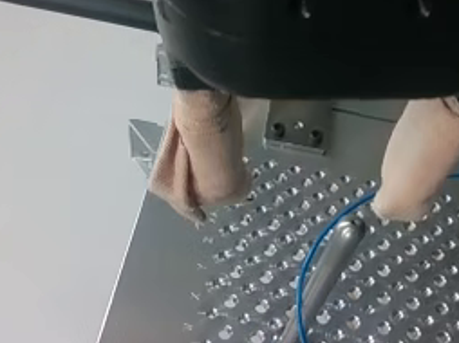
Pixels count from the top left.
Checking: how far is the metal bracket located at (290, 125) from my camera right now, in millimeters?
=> It's about 439 mm away.
